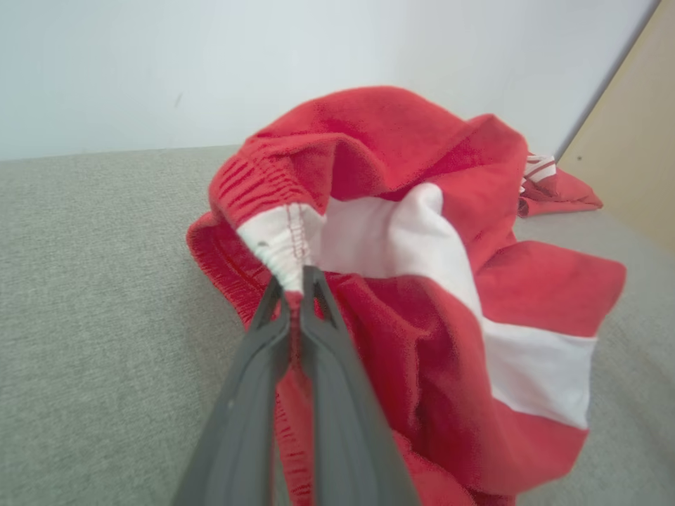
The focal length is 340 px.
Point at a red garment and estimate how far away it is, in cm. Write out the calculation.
Pixel: (366, 190)
Endpoints: (275, 121), (586, 434)
Size in pixels = sqrt((586 - 275)**2 + (434 - 121)**2) = 441 px
Physical size ~ 16.6 cm
Depth = focal length * physical size / size in pixels = 340 * 16.6 / 441 = 12.8 cm
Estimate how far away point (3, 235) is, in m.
0.19
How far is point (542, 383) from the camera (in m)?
0.12
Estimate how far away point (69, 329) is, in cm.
15.3
